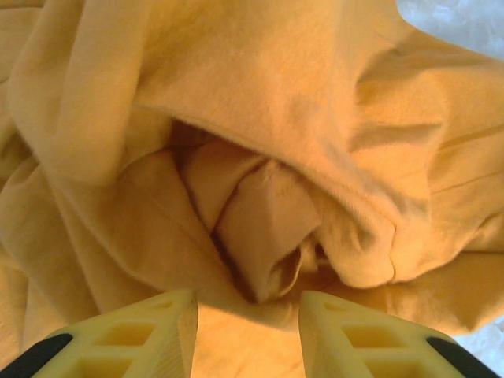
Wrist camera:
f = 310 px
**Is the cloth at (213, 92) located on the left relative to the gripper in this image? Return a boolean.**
True

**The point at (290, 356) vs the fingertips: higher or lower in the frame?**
Lower.

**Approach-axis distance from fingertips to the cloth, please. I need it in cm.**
3 centimetres.

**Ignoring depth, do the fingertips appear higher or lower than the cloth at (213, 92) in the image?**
Lower.

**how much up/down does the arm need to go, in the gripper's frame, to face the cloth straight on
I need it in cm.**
Up by 6 centimetres.

